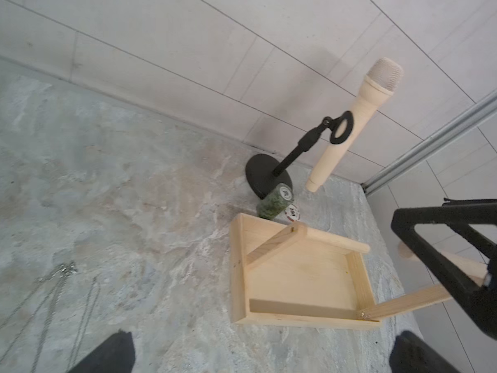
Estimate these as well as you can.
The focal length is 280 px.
How far apart are the fingertips and the cream microphone at pixel (x=382, y=78)?
~38.6 cm

